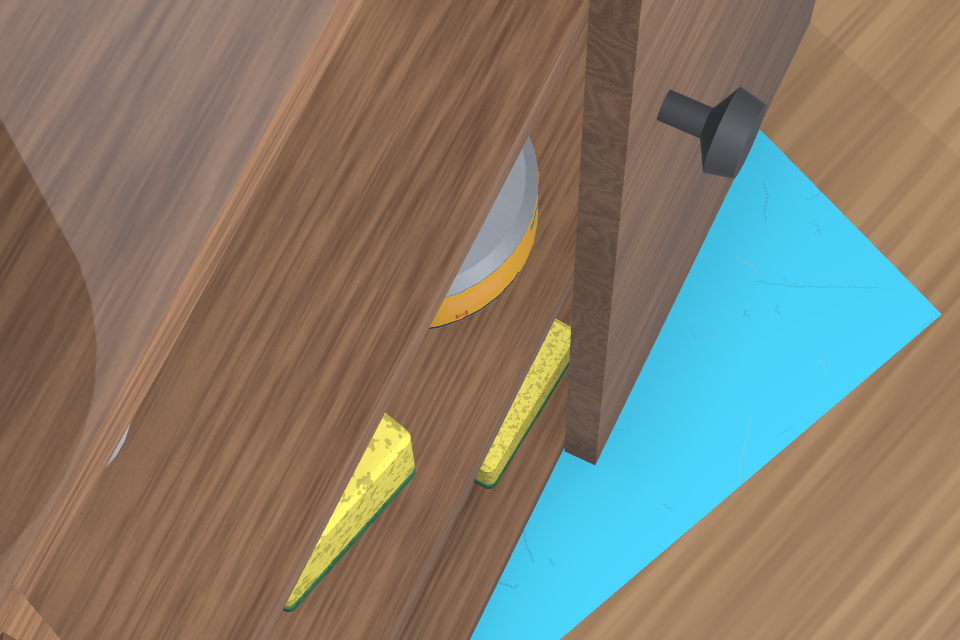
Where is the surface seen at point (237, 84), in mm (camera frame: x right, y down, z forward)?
(-40, -39, 396)

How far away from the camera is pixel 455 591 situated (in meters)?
0.957

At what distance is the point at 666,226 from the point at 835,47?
226 millimetres

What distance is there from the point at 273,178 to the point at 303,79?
20.0cm

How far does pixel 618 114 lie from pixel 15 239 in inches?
11.94

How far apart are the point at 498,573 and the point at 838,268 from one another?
0.197 metres

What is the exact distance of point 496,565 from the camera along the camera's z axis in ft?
3.152

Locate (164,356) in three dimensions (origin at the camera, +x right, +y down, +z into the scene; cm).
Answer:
(-5.2, 0.6, 39.4)

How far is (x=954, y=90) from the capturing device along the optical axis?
1.043 metres

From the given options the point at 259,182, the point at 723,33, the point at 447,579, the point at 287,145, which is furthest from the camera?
the point at 447,579

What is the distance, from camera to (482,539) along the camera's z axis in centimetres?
96.4

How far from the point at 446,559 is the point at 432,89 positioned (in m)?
0.386

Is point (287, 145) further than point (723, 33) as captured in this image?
No

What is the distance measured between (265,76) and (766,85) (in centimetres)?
61.2

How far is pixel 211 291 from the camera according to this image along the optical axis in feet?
1.936

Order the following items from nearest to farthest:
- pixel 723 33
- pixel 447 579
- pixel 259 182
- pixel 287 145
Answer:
1. pixel 259 182
2. pixel 287 145
3. pixel 723 33
4. pixel 447 579

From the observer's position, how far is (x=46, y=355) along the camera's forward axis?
1.250 ft

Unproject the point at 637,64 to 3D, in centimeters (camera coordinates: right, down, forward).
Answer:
(4.2, -6.7, 63.6)

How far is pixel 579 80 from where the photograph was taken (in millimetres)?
820

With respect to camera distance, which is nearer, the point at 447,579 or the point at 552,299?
the point at 552,299

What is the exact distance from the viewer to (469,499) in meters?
0.970

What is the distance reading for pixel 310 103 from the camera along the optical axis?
23.89 inches
